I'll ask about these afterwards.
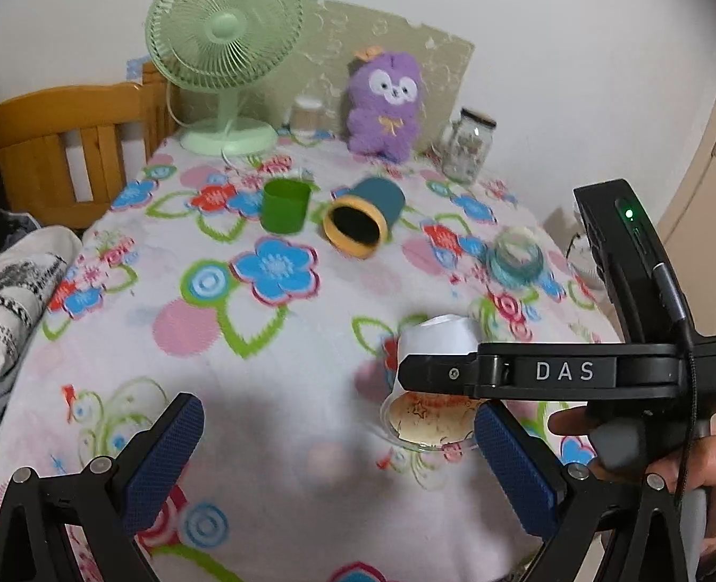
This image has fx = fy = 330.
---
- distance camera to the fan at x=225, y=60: 325 millimetres
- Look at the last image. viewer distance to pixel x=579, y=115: 637 millimetres
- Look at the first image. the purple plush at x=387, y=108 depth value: 518 millimetres
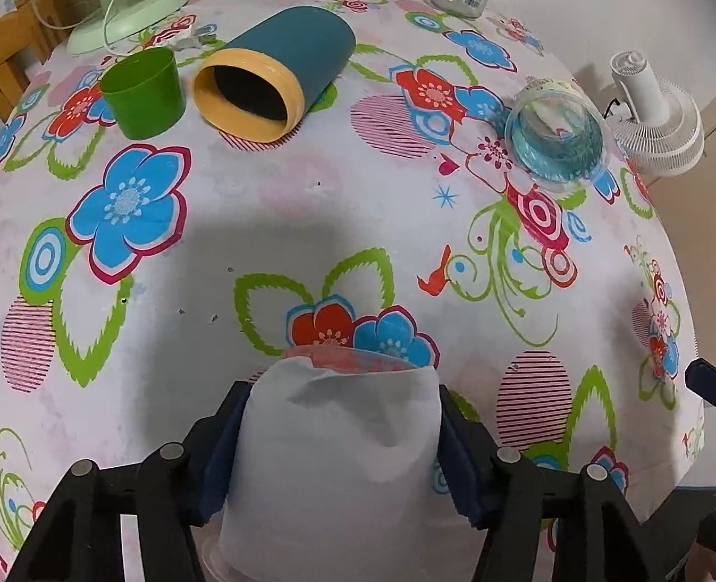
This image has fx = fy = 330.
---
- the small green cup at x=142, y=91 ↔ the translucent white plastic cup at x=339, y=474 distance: 212 millimetres
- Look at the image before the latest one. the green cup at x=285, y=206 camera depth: 320 millimetres
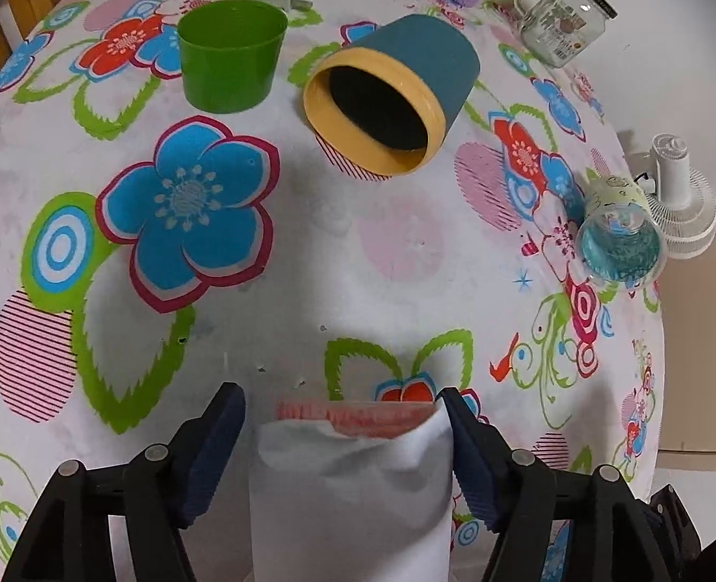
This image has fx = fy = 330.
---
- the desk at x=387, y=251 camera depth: 154 millimetres
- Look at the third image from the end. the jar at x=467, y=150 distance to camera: 553 millimetres
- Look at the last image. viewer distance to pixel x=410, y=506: 79 millimetres
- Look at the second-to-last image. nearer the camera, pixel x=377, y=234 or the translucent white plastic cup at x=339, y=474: The translucent white plastic cup at x=339, y=474
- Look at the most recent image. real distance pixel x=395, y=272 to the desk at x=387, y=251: 11 millimetres
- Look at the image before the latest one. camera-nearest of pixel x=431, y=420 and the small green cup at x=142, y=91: Pixel x=431, y=420
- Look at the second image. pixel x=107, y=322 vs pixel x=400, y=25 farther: Pixel x=400, y=25
